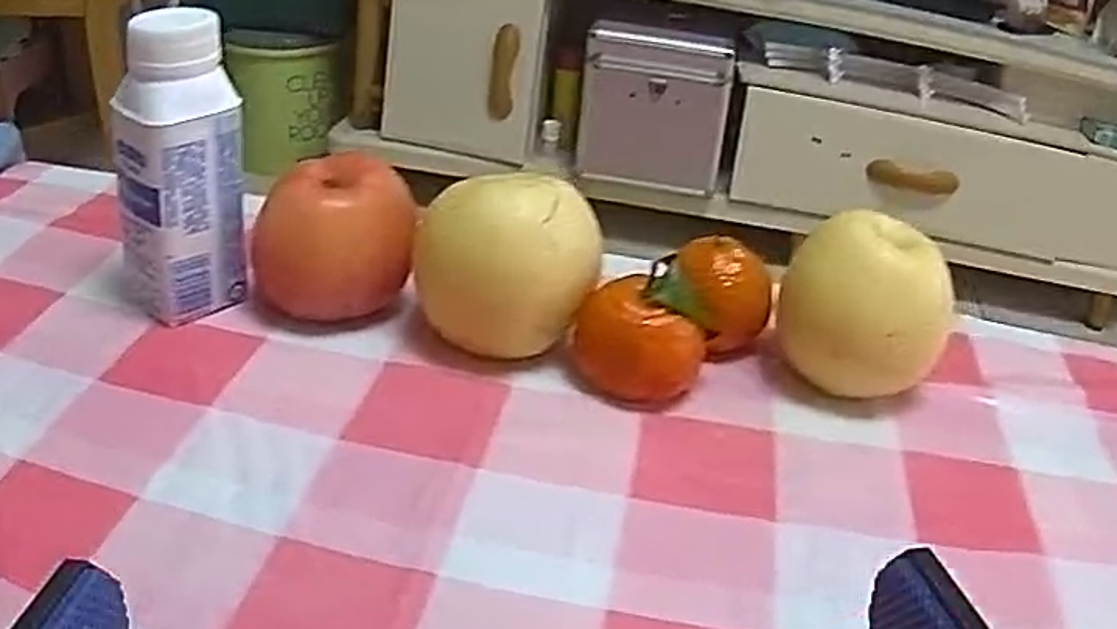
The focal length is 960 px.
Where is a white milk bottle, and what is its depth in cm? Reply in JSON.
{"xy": [175, 112], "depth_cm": 37.1}
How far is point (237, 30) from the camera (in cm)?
159.7
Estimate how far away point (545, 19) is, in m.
1.40
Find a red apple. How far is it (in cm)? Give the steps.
Location: (330, 246)
Edges: (322, 323), (342, 155)
Span in the image = sqrt((342 - 322)**2 + (323 - 155)**2) = 169 px
True span ~ 7.5 cm
Distance from the camera = focal length * true span / span in the image = 960 * 7.5 / 169 = 42.6 cm
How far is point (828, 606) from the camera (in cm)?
29.6
